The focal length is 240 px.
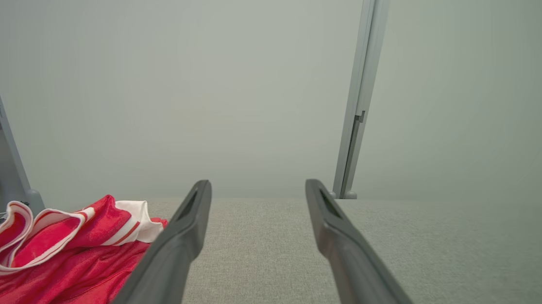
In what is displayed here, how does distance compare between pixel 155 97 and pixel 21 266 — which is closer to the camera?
pixel 21 266

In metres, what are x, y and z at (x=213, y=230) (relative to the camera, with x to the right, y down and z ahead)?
(-0.087, 0.119, 0.350)

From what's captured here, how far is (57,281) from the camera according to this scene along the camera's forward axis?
183 mm

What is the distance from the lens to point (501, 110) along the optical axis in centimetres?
71.4

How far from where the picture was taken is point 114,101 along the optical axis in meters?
0.635

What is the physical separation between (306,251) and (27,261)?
0.942 ft

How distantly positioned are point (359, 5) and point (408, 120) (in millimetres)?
347

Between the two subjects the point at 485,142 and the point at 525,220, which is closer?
the point at 525,220

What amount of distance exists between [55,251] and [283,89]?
1.914 feet

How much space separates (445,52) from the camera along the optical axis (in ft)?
2.170

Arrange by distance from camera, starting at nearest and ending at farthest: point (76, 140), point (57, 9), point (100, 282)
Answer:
point (100, 282) → point (57, 9) → point (76, 140)

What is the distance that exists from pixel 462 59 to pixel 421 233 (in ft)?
1.855

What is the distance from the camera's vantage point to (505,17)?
0.636 m

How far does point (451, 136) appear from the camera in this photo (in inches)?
28.97

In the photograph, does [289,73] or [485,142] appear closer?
[289,73]

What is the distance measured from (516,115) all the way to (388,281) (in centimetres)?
98.6

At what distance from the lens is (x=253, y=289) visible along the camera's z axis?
25.0 centimetres

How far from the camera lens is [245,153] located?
712 millimetres

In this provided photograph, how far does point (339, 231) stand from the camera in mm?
74

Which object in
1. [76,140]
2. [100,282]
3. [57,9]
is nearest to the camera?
[100,282]

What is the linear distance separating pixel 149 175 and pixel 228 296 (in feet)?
1.894

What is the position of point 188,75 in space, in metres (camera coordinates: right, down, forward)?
(-0.218, -0.201, 0.633)

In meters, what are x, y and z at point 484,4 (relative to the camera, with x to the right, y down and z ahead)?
(0.553, -0.384, 0.624)
